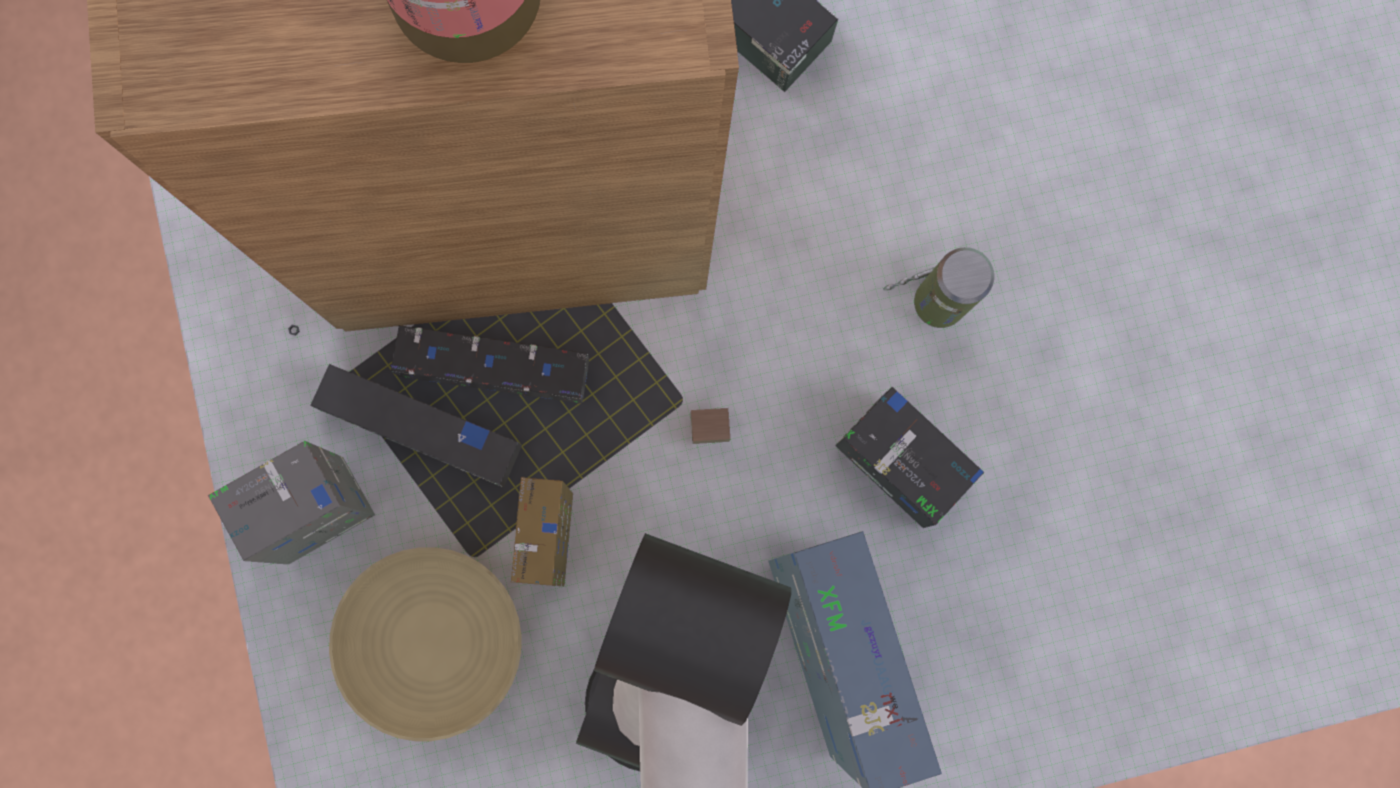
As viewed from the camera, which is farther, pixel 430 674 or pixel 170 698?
pixel 170 698

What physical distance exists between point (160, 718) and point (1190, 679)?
5.233ft

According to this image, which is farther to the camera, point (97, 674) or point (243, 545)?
point (97, 674)

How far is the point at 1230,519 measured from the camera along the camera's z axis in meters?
1.466

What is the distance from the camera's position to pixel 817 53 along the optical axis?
150.3 cm

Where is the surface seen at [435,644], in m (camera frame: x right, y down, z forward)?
(-0.255, 0.241, 1.426)

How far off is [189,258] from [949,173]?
30.26 inches

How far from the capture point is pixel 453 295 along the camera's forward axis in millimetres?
1359

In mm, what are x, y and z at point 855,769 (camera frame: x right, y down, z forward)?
(127, 306, 1205)

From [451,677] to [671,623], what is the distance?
0.532m

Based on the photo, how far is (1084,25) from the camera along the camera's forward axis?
5.023 feet

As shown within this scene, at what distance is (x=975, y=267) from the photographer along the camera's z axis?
1.356 m

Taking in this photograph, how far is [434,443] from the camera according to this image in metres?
1.417

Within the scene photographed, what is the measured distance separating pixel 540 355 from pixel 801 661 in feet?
1.268

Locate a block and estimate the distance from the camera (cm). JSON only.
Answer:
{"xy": [710, 425], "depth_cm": 143.8}

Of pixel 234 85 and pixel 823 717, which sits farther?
pixel 823 717

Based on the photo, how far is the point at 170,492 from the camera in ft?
7.729

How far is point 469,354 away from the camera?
1427 mm
